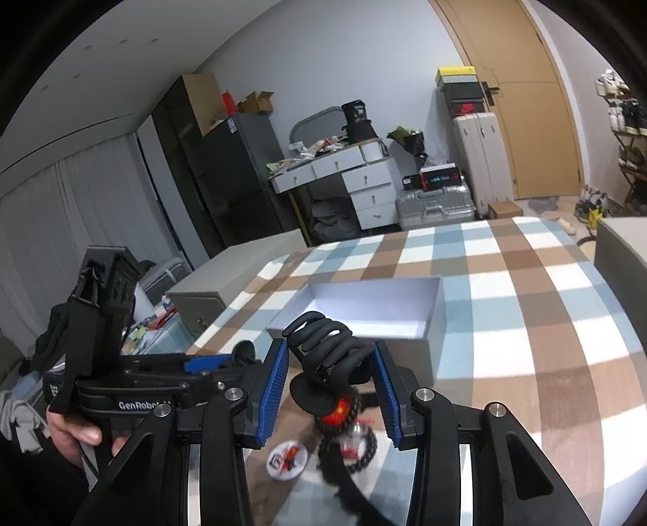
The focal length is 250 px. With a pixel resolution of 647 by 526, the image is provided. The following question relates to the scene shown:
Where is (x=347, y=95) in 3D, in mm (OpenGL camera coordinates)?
(146, 1589, -1697)

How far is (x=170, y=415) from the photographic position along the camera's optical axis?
0.196ft

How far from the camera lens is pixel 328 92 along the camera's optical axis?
5.691 feet

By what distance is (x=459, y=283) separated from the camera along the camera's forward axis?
1.070 feet

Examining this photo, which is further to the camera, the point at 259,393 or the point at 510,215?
the point at 510,215

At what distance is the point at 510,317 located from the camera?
233mm

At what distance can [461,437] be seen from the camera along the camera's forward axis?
0.201 feet

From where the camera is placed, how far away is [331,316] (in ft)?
1.164

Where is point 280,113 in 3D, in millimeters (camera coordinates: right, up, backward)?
(-486, 1627, -1988)

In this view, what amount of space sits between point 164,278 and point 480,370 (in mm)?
1897

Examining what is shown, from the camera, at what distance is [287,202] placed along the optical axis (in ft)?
7.105

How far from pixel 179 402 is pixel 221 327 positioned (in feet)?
1.263

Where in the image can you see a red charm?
(338, 412)

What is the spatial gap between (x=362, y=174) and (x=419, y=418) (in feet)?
5.806

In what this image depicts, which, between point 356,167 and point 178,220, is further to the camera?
point 178,220

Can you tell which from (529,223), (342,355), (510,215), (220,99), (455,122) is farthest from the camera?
(220,99)

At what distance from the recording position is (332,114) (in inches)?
70.57

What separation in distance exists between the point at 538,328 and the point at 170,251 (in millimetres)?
3895
